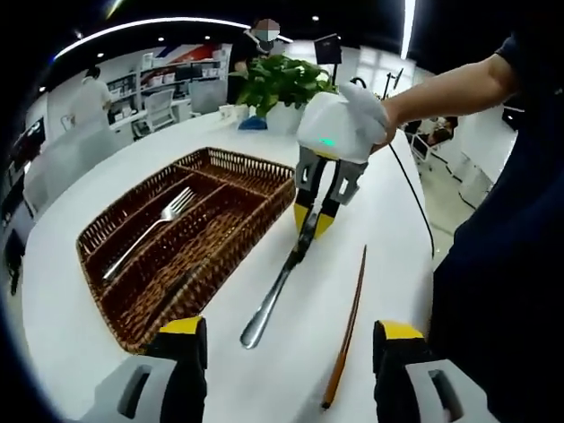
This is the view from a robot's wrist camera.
Question: I need to know: is pixel (339,266) nearer the camera than pixel (345,218) is?
Answer: Yes

Question: Depth to pixel (170,102), please.
Answer: Approx. 1.926 m

Question: From the camera's point of view, is pixel (364,294) or pixel (305,224) farther away?
Answer: Pixel (305,224)

Question: In terms of distance from the camera, does pixel (391,244) exceed pixel (151,251)?
Answer: Yes

Question: Using depth, how far is pixel (151,251) from pixel (170,102)?
Answer: Approx. 2.695 m

Question: Based on this photo, what's the distance between pixel (339,266) and pixel (305,224)?
Answer: Approx. 0.076 m

